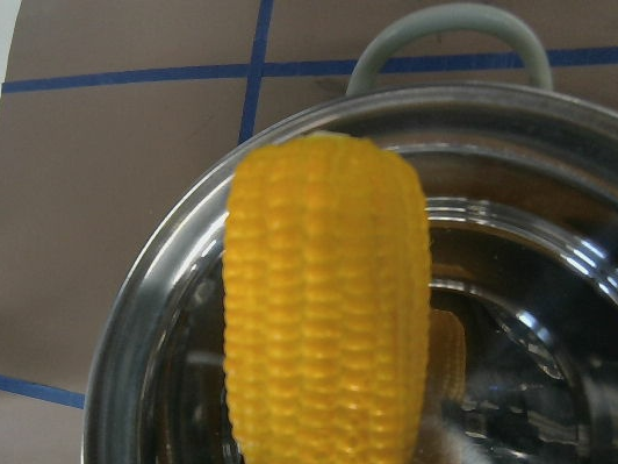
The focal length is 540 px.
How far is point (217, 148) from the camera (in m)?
0.362
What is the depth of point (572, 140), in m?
0.166
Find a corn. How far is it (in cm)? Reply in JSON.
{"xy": [327, 252], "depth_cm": 12.5}
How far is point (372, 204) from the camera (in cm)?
12.7
